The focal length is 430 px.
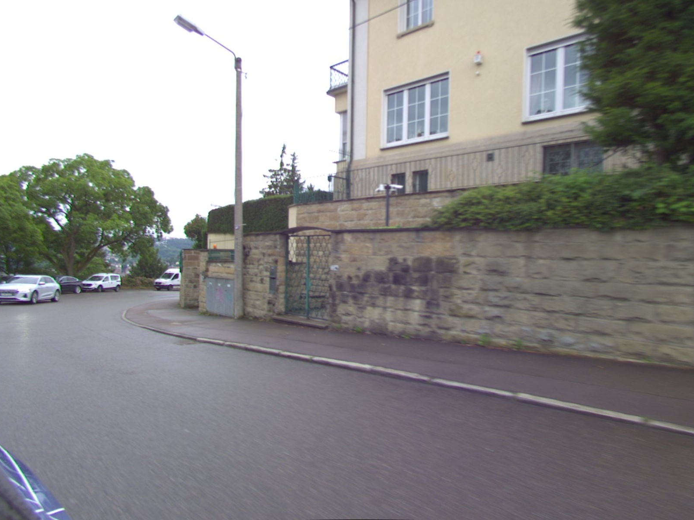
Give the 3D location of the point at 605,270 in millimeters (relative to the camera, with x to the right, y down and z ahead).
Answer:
(4061, 164, 6637)

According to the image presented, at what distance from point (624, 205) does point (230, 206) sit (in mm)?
23154

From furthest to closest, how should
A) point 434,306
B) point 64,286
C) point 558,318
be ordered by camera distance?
point 64,286 > point 434,306 > point 558,318

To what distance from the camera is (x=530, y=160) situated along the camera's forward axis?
12015 millimetres

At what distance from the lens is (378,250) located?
976 cm

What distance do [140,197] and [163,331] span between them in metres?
39.6

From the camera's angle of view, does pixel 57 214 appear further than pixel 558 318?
Yes

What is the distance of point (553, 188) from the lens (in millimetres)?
7205

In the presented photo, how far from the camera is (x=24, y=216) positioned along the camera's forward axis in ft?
105

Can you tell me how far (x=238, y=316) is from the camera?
532 inches

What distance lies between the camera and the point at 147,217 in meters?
46.9

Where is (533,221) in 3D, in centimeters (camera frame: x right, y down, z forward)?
(320, -64, 727)

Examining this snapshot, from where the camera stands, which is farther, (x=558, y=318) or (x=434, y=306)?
(x=434, y=306)

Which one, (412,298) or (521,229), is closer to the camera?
(521,229)

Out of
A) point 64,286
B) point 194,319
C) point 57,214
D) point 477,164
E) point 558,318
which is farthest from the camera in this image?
point 57,214

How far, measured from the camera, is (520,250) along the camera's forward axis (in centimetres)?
756

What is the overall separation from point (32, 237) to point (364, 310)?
34.1 m

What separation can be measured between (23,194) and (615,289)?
4665 cm

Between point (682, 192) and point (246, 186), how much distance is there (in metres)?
11.0

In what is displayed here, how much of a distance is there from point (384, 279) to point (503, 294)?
2747 millimetres

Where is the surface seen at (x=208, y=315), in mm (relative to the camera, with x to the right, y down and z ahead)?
(-5053, 1982, 16050)

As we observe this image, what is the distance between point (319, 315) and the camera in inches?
477

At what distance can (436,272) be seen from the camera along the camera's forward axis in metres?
8.69
